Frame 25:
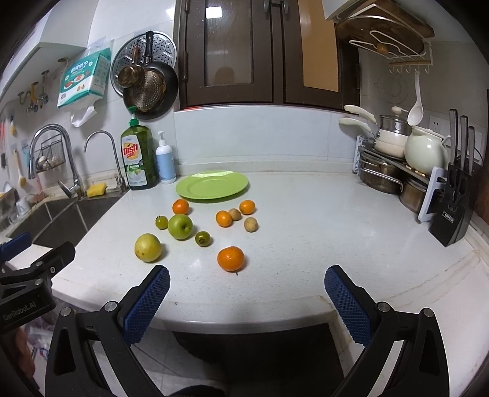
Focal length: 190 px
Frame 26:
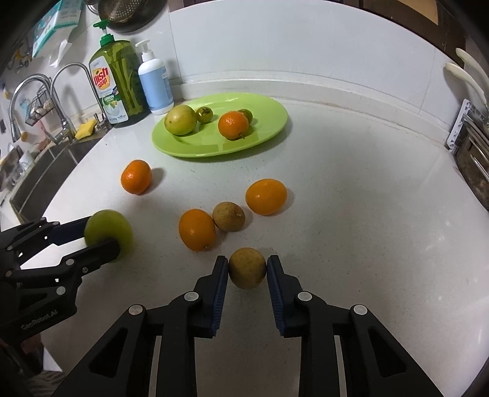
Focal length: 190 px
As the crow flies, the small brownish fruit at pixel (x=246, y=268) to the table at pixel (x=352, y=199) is 0.143 m.
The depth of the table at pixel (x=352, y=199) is 0.183 m.
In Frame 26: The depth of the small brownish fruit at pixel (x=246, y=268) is 0.114 m.
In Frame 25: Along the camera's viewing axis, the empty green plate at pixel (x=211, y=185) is 0.577 m out.
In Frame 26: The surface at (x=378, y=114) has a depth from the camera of 0.306 m.
